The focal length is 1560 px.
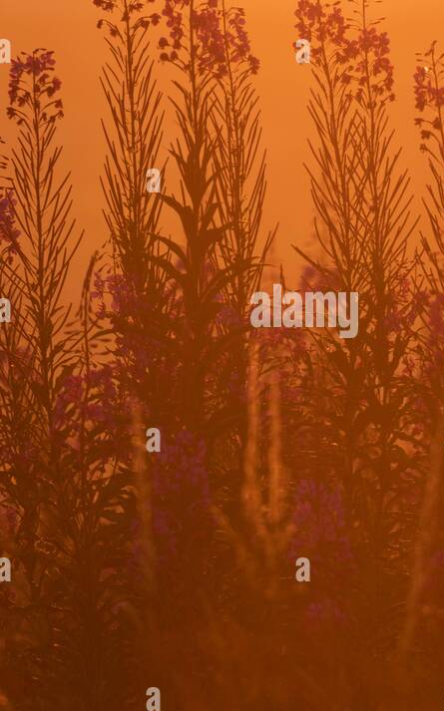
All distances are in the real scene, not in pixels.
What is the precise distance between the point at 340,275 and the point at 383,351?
18.4 inches

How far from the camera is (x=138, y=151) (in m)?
8.13

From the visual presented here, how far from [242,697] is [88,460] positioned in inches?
57.9

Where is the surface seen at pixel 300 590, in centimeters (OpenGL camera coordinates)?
(39, -116, -769)

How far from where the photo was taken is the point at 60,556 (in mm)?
8344

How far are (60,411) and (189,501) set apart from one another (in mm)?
933

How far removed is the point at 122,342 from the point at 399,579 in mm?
1905

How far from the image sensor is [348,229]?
8.28 metres

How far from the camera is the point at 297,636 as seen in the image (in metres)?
7.62

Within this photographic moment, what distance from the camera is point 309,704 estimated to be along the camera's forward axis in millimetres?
7361

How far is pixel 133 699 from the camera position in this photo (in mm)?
7636

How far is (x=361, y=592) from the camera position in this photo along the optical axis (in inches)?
312

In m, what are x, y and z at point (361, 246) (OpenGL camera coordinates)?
(0.75, 0.59, -8.38)

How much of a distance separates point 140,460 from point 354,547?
1224mm

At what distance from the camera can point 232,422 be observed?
312 inches

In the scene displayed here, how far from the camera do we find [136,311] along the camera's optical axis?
8.10 m

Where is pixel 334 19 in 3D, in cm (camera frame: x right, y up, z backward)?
(63, 188, -869)

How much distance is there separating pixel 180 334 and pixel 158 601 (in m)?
1.39
